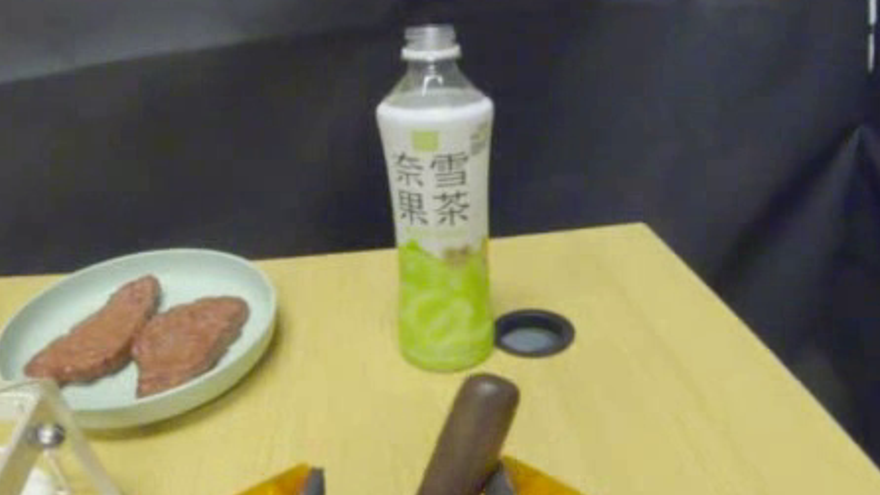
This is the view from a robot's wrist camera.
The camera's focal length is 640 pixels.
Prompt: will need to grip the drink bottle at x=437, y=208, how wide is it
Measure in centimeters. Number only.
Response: 5.0

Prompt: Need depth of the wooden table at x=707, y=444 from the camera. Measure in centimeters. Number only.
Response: 28.1

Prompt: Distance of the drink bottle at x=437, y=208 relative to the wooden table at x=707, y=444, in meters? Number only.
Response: 0.200

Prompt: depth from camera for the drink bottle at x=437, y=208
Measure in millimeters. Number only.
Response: 322

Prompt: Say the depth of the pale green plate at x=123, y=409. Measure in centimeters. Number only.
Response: 30.4

